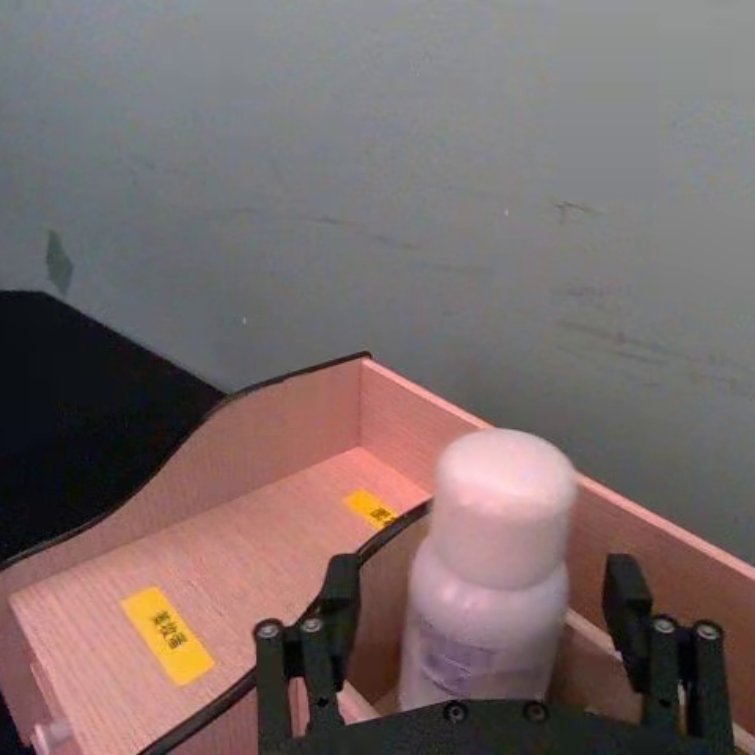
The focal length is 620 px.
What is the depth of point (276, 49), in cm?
39.2
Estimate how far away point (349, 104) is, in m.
0.371
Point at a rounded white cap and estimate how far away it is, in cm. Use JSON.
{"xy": [505, 494], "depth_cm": 14.2}
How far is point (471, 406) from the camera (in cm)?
39.1
